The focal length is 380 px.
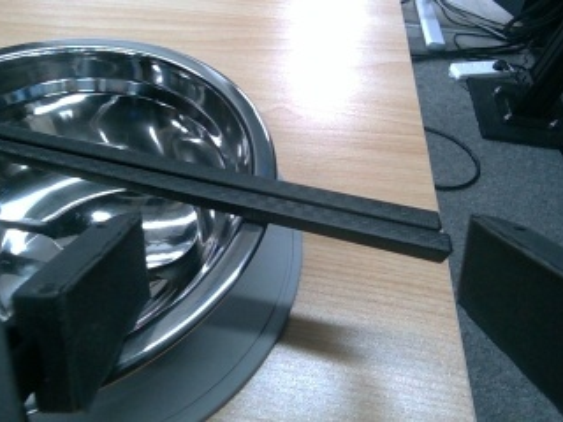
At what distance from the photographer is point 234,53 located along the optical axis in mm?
241

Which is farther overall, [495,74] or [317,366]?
[495,74]

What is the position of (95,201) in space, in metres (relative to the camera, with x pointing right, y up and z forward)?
(-0.069, 0.004, 0.140)

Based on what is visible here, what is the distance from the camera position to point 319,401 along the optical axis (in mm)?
124

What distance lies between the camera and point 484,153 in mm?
1143

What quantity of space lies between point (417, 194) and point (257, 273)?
0.087 m

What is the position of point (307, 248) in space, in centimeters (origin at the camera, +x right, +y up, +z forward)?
(1.0, -1.6, 15.8)

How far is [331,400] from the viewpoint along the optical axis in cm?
12.4

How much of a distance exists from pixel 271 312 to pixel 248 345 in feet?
0.047

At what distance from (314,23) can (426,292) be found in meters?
0.207

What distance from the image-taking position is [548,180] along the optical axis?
109.5 cm

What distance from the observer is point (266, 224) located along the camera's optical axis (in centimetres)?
10.3

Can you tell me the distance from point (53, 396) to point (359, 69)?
0.760 ft

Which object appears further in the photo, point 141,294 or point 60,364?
point 141,294

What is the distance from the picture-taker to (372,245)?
0.323ft

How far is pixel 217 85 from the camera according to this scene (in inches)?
5.48

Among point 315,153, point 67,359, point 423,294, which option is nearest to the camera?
point 67,359
